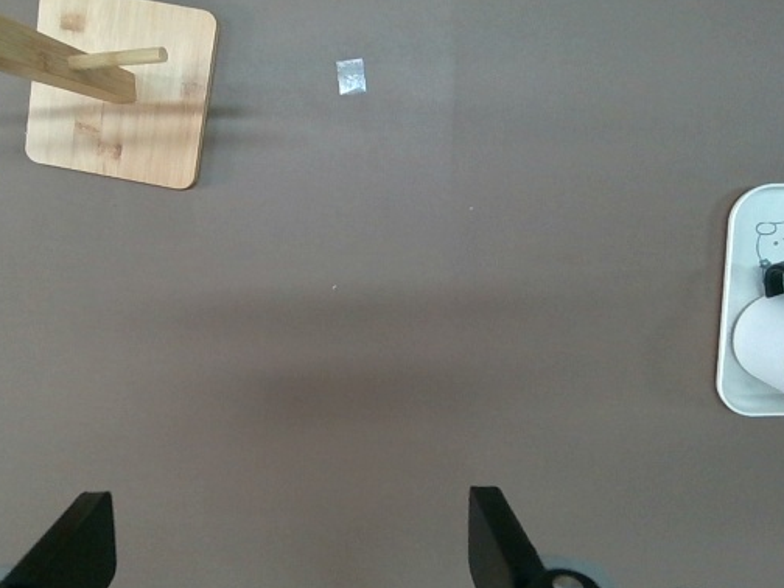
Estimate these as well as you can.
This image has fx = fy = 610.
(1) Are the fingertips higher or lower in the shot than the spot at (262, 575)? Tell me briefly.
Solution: In the shot, the fingertips appear higher than the spot at (262, 575).
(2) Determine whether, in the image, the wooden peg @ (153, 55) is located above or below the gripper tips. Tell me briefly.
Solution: The wooden peg @ (153, 55) appears above the gripper tips in the image.
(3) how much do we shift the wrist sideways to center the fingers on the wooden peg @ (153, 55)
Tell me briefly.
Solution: 10.6 centimeters to the left, roughly.
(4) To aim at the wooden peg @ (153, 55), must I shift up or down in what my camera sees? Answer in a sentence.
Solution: Camera frame says up.
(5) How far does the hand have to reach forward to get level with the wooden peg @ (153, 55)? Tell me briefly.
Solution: Something like 24.0 centimeters.
